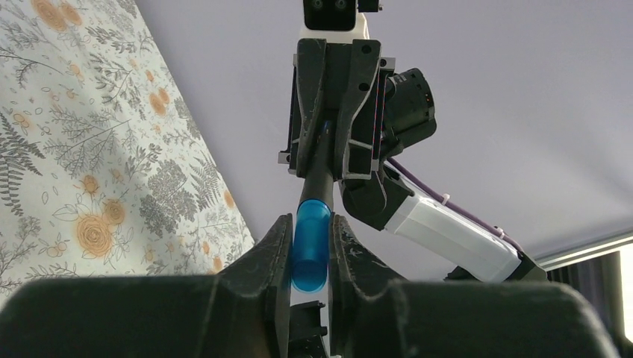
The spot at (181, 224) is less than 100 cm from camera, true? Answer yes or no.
yes
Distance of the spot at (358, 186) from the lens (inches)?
12.9
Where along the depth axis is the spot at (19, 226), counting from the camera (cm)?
25.5
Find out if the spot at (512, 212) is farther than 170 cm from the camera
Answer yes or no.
no
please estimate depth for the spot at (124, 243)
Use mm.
355
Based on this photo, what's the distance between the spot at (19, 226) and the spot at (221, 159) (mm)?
458
